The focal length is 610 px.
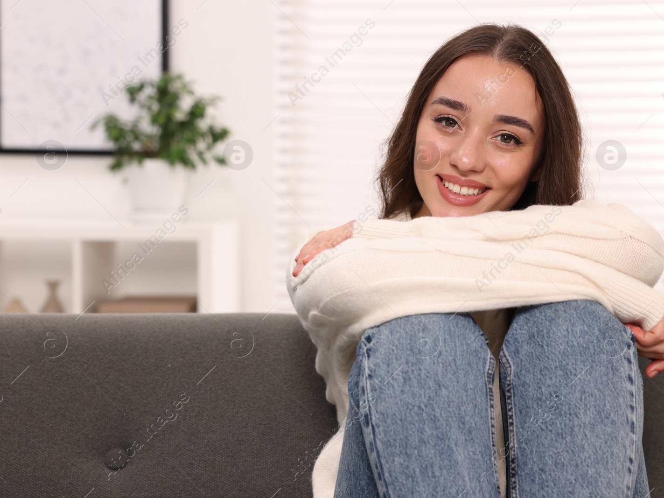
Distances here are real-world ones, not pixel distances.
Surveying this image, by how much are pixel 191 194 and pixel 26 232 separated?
0.61 metres

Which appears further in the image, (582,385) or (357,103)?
(357,103)

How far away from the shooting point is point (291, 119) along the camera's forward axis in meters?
2.37

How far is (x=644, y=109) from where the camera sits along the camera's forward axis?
2.30 meters

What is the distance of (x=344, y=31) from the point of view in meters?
2.34

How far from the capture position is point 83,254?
2041 millimetres

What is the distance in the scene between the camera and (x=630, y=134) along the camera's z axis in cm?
231

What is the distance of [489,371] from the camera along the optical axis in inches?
29.8

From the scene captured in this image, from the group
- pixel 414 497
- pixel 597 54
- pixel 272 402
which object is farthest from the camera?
pixel 597 54

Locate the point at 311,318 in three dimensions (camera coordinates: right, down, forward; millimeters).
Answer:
(-30, 98, 854)

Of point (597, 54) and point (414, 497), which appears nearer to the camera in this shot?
point (414, 497)

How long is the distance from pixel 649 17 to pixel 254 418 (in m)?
2.17

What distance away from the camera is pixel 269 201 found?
93.8 inches

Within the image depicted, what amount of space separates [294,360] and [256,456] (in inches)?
6.7

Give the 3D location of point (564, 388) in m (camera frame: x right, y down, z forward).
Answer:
(0.28, 0.17, 0.73)

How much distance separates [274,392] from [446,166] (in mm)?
495

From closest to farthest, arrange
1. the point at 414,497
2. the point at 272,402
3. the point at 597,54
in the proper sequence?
the point at 414,497 → the point at 272,402 → the point at 597,54

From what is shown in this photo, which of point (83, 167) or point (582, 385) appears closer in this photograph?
point (582, 385)

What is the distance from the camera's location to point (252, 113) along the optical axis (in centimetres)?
234

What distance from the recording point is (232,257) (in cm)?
225

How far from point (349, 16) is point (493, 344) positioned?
174cm

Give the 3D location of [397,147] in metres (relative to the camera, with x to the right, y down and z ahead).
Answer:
(0.13, -0.20, 1.22)

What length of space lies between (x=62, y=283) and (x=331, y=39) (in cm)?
143
